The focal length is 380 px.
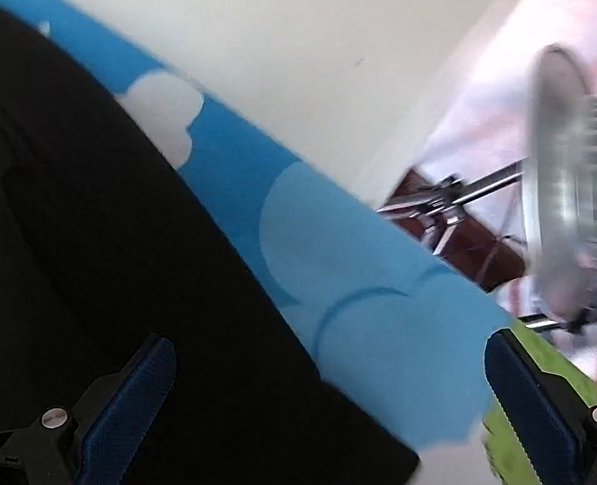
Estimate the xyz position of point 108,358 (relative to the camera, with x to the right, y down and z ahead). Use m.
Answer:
(-0.061, 0.037, 0.108)

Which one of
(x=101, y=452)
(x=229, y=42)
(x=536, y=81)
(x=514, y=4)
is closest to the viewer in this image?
(x=101, y=452)

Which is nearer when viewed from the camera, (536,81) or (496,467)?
(496,467)

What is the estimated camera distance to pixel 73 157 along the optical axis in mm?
119

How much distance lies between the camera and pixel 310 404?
0.120 metres

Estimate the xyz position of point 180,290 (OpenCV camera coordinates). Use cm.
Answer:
(-3.8, 1.6, 12.0)

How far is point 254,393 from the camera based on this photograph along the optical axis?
0.383 ft

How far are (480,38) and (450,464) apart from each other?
0.269 m

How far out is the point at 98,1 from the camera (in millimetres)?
200

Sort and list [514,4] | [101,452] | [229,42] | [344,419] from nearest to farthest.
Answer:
[101,452] < [344,419] < [229,42] < [514,4]

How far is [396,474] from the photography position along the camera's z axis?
11.7cm

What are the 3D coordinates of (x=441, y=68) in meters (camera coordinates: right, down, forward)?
(0.088, -0.109, 0.212)

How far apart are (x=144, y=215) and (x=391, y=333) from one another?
95 mm

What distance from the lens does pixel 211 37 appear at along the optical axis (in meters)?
0.198

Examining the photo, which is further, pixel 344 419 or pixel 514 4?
pixel 514 4

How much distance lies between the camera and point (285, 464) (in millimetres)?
112

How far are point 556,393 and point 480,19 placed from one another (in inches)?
10.88

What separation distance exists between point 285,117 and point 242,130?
4.7cm

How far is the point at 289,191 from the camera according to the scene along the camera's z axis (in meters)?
0.142

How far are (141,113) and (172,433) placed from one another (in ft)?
0.396

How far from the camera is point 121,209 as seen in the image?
12.0 cm

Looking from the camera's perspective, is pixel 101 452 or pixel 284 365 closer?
pixel 101 452
